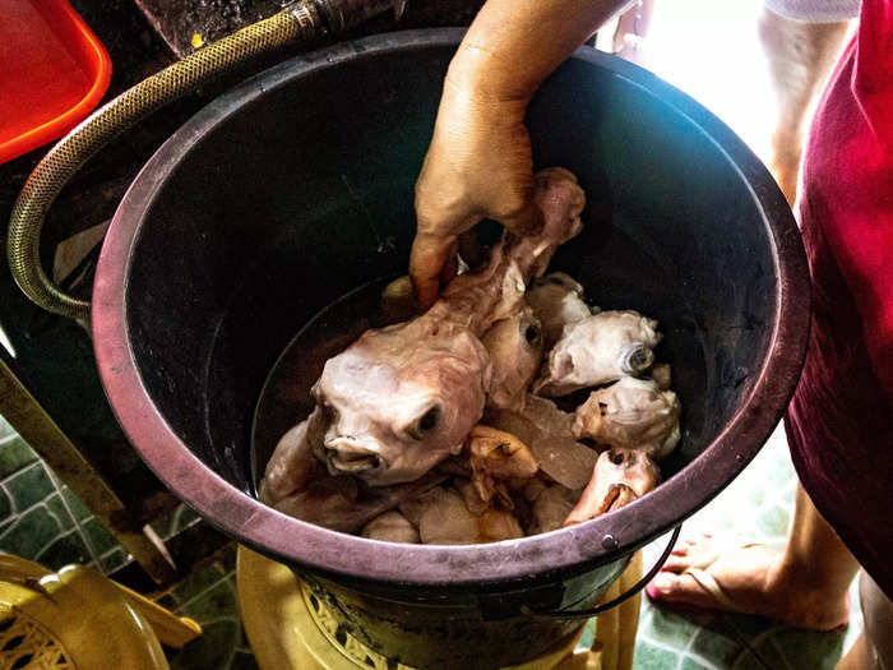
Prompt: What's the distance from my viewpoint to the flexible hose coil (inches)?
Response: 32

Prompt: Is the bucket rim small enough across to fit a 8.4 in opening? True or false?
Response: false

Prompt: distance from camera to the bucket rim (inches)?
Response: 25

